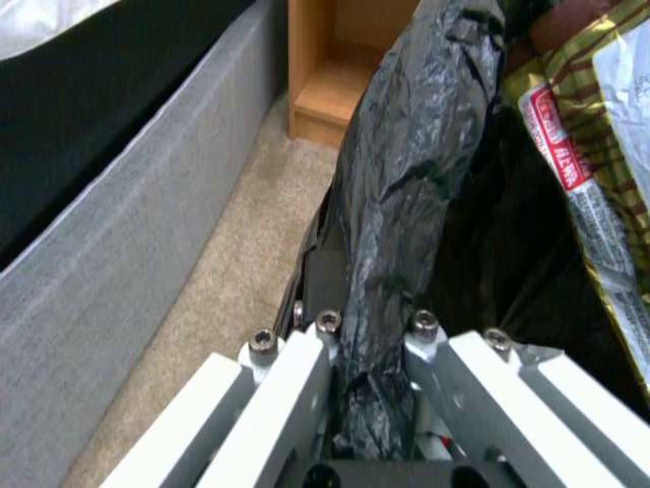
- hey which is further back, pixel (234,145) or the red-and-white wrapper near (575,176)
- pixel (234,145)
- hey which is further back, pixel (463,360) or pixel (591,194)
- pixel (591,194)
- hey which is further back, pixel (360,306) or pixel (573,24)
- pixel (573,24)
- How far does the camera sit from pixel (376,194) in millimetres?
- 98 millimetres
